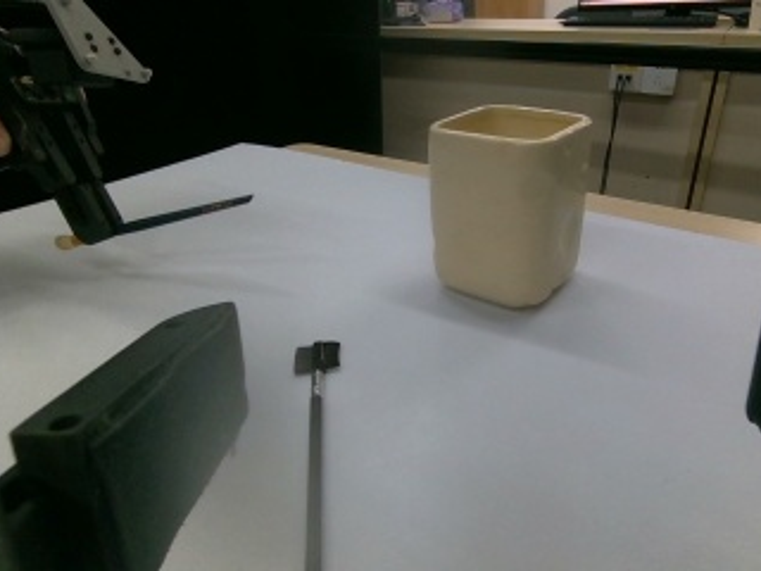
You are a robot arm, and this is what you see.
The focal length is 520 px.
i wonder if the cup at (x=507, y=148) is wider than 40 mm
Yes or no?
yes

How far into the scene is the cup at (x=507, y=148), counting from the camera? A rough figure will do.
278 mm

